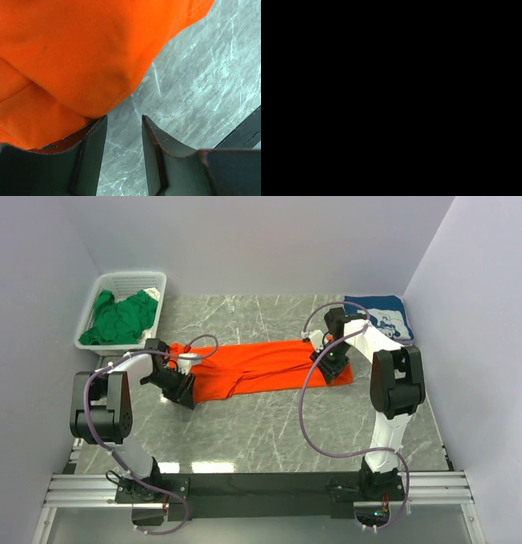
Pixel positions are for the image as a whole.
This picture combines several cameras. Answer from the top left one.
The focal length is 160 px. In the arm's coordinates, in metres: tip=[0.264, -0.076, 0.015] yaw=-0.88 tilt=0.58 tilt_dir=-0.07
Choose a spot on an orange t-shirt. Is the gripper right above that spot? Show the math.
Orange t-shirt: pixel (82, 49)
Going straight down, the gripper lands at: (119, 112)
Gap right in the image ≈ -0.030 m
Gap up in the image ≈ 0.065 m
Image right, in the arm's axes = (cos(yaw), sin(yaw)) = (cos(-0.88), sin(-0.88)) = (0.637, -0.771)
Image up, in the arm's axes = (-sin(yaw), cos(yaw)) = (0.771, 0.637)
Move = gap right · image right + gap up · image up = -0.030 · (0.637, -0.771) + 0.065 · (0.771, 0.637) = (0.031, 0.065) m
Goal = tip + move = (0.264, -0.076) + (0.031, 0.065) = (0.295, -0.011) m
Distance to move = √(0.031² + 0.065²) = 0.072 m
Lined up (within 0.02 m)? 0.072 ≥ 0.02, so no
